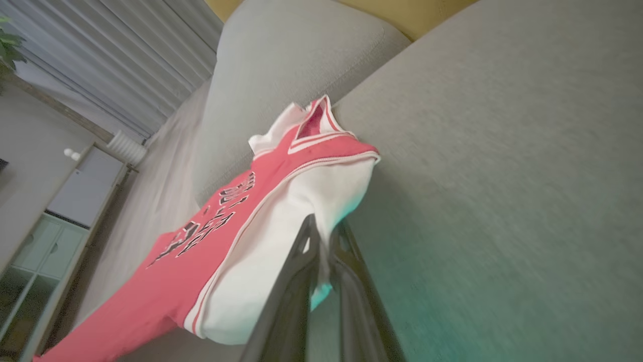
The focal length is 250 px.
So how far away from us is the spot at pixel (392, 134) in this picture? (in centimetres) Number only.
22.1
Can you tell how much farther the camera is from the spot at pixel (94, 230) than from the spot at pixel (461, 341)? (in centimetres) Number only.
190.4
depth of the spot at pixel (480, 107)
(in centimetres) Number only.
18.5
